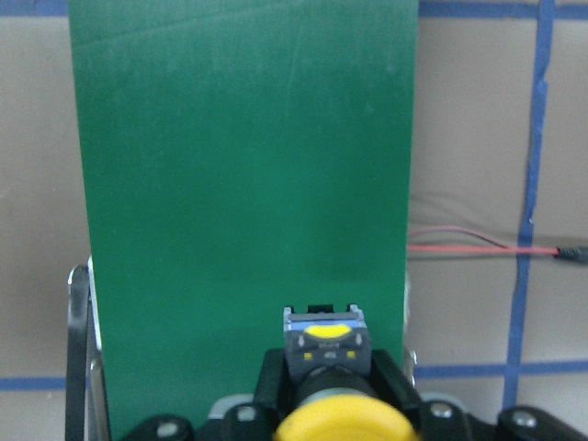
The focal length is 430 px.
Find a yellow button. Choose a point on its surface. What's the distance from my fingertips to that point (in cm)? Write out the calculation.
Where the fingertips would meet: at (327, 374), depth ≈ 16.0 cm
Yellow button: at (322, 331), depth ≈ 15.3 cm
Ahead = object depth − fingertip depth = 15.3 − 16.0 = -0.7 cm
Right of the fingertips ≈ -0.2 cm
Down from the fingertips ≈ -1.8 cm
Total distance = √(ahead² + right² + down²) = √((-0.7)² + (-0.2)² + (-1.8)²) = 1.9 cm
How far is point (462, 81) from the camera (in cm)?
26.3
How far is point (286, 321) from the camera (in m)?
0.162
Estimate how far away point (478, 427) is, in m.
0.103
